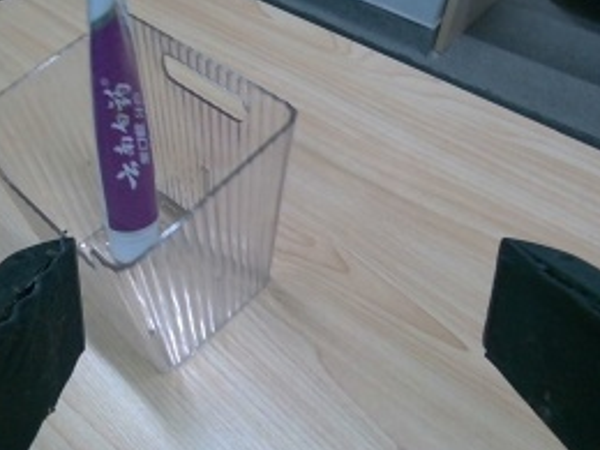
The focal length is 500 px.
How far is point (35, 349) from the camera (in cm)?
7.6
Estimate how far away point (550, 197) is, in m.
0.308
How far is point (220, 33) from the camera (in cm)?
42.5
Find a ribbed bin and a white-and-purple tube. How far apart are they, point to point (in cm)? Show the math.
Ribbed bin: pixel (169, 296), depth ≈ 20.0 cm
White-and-purple tube: pixel (125, 155), depth ≈ 23.5 cm
Offset in the image plane ≈ 6.6 cm
Depth offset = 23.5 - 20.0 = 3.5 cm
Total distance = √(offset in the image plane² + depth offset²) = √(6.6² + 3.5²) = 7.5 cm
